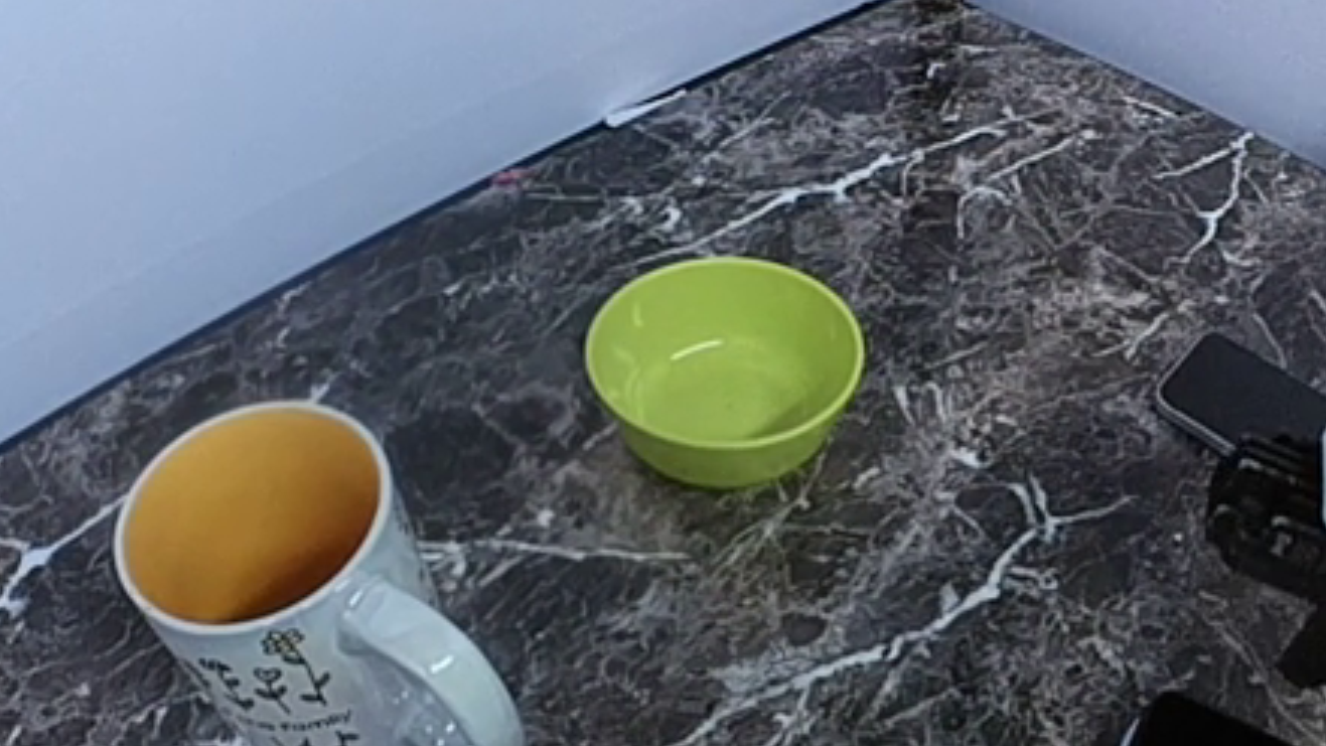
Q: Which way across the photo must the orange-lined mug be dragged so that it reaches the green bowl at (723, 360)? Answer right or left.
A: right
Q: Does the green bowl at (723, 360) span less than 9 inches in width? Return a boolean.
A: True
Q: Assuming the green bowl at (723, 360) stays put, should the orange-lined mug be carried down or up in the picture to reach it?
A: up
